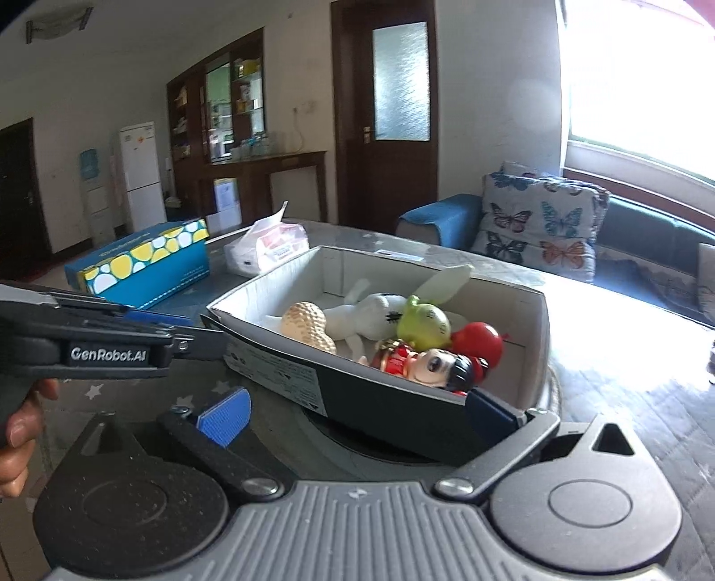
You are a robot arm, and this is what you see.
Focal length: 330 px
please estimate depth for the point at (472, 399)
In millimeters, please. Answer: around 118 millimeters
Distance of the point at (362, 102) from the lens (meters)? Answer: around 2.262 meters
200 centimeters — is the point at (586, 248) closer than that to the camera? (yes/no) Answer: yes
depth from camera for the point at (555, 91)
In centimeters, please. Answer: around 130.0 centimeters
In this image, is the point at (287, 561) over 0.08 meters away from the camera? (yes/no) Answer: no
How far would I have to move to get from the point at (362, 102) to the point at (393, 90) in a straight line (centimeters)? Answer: around 27.0 centimeters
